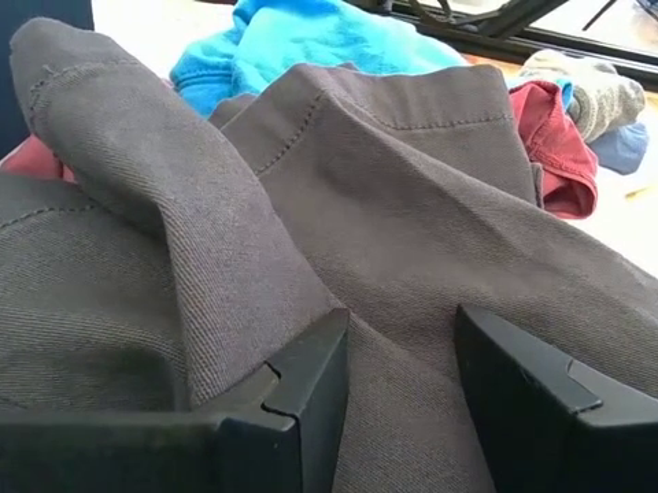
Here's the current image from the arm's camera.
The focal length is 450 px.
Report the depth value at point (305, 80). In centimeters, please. It's roughly 14 cm from the lens.
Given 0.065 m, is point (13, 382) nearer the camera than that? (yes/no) No
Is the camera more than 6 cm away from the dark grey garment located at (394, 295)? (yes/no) Yes
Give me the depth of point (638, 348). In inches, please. Somewhere near 3 in.
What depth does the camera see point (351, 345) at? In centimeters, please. It's about 10 cm away.
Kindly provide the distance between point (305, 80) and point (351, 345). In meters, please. Estimated: 0.09 m.
